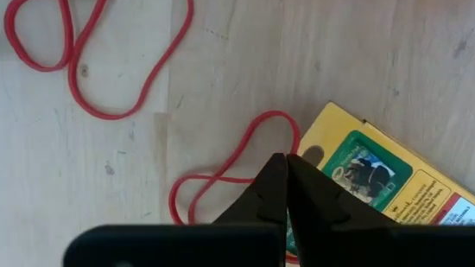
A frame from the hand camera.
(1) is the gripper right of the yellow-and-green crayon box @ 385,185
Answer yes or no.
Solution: no
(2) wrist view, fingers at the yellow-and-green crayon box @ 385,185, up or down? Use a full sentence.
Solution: To aim directly at the yellow-and-green crayon box @ 385,185, the end effector must shift, in its own camera frame, down.
